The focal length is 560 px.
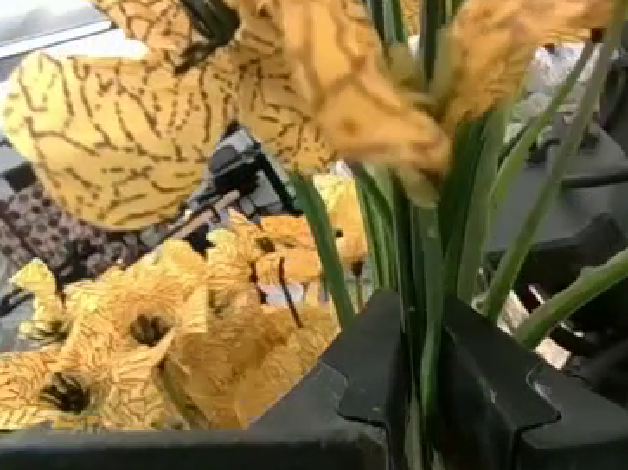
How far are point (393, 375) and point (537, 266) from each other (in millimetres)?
156

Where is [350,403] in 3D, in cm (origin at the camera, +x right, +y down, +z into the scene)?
(0.4, 1.9, 6.4)

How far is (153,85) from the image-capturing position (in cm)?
8.6

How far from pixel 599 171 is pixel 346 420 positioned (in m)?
0.173

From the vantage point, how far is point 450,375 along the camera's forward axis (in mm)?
81

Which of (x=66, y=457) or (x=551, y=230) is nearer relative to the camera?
(x=66, y=457)

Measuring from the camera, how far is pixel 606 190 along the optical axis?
19.1 cm

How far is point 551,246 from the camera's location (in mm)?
201

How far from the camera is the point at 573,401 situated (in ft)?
0.201

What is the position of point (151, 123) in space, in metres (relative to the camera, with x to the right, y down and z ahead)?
(-0.024, -0.017, 0.086)

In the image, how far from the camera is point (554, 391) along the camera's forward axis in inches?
2.53

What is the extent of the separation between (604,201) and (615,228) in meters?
0.010

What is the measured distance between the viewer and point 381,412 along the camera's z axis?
0.061m

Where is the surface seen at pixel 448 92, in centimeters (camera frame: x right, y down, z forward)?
(1.9, -2.0, 7.8)

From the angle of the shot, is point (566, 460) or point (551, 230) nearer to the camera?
point (566, 460)

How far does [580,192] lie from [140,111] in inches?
6.61

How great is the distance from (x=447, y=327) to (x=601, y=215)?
13.4 centimetres

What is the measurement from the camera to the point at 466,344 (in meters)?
0.079

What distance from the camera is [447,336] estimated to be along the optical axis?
0.275 feet
